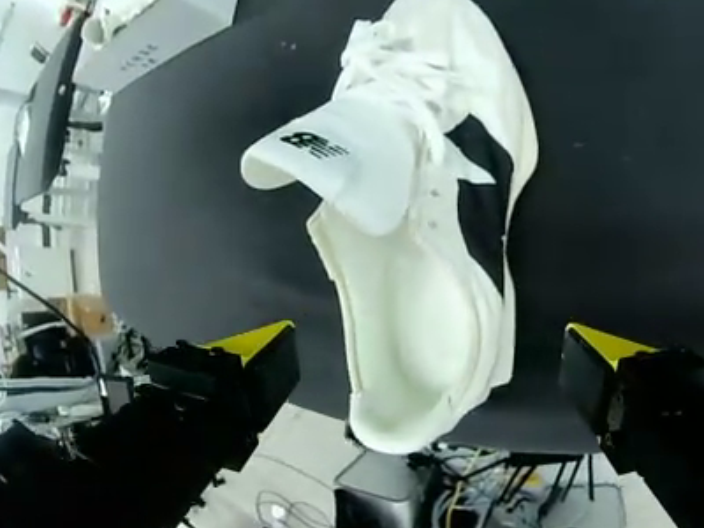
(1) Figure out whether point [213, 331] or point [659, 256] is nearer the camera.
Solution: Point [659, 256].
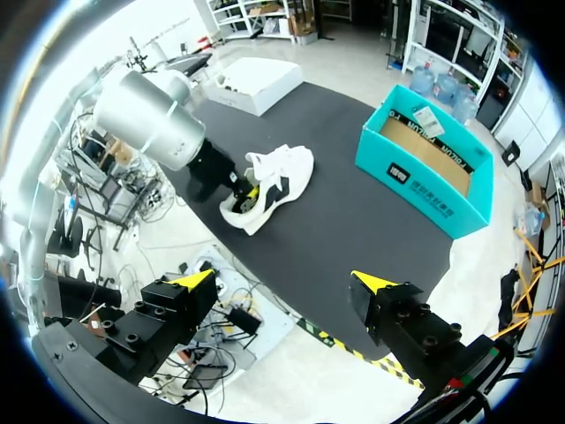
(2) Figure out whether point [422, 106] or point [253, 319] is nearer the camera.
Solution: Point [422, 106].
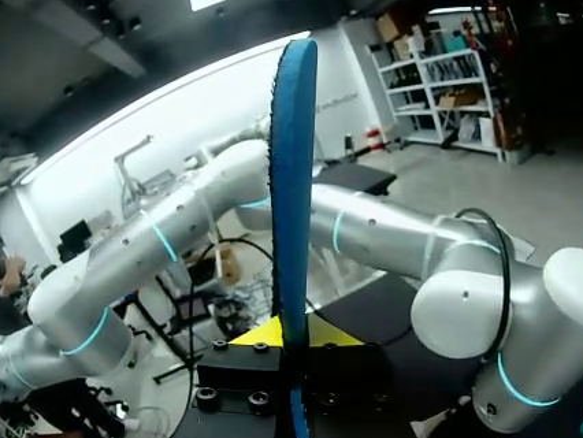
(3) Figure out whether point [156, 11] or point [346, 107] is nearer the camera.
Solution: Point [156, 11].
